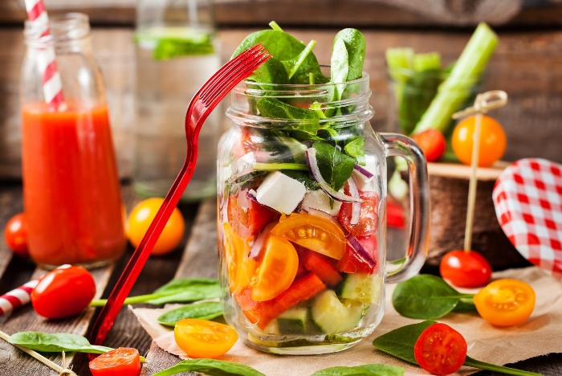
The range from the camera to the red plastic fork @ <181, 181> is 21.8 inches.
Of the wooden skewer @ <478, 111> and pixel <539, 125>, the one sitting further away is pixel <539, 125>.
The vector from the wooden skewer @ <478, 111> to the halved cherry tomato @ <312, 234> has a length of 6.9 inches.
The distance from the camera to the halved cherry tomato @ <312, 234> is 20.8 inches.
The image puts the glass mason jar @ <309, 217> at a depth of 20.8 inches.
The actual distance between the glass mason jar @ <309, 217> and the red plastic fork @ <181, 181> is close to 2.7 inches.
